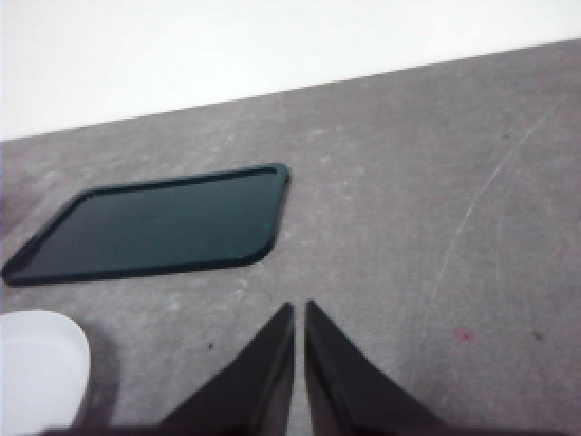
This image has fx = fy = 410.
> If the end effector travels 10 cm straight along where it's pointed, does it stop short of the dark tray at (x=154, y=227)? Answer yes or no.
Yes
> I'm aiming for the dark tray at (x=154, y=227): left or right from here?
Left
